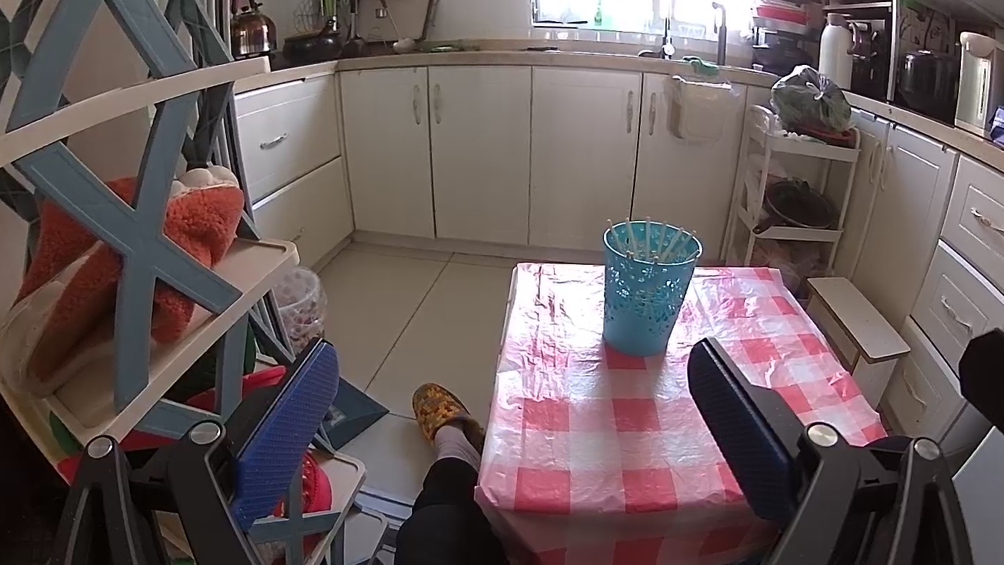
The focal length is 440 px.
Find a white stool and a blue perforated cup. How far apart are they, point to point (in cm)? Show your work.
White stool: at (859, 318), depth ≈ 85.9 cm
Blue perforated cup: at (648, 291), depth ≈ 53.5 cm
Offset across the image ≈ 76.8 cm
Depth offset = 85.9 - 53.5 = 32.4 cm
Distance = √(offset across the image² + depth offset²) = √(76.8² + 32.4²) = 83.4 cm
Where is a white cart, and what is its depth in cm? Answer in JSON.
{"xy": [813, 235], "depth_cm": 118.4}
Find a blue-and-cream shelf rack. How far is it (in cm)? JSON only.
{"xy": [160, 161], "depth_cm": 20.4}
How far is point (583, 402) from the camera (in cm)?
50.6
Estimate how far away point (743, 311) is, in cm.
66.9
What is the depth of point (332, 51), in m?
1.610
